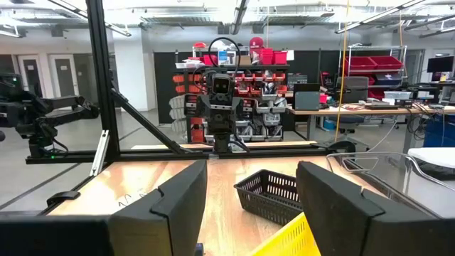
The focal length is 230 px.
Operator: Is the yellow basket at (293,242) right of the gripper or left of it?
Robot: right
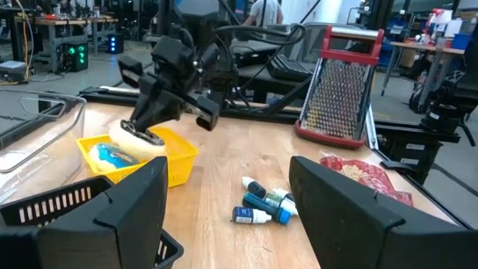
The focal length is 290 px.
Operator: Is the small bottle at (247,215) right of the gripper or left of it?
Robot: right
